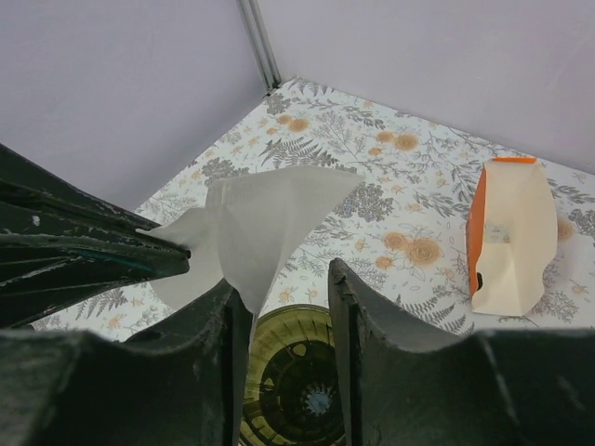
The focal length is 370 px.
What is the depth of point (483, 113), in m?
0.570
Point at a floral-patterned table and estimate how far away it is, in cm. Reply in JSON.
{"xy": [390, 199], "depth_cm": 56.9}
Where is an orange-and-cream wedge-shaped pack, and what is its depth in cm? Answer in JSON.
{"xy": [510, 233], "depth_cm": 47.3}
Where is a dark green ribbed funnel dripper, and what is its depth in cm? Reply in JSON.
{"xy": [293, 381], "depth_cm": 30.6}
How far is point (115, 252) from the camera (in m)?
0.117
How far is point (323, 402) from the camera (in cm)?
30.2
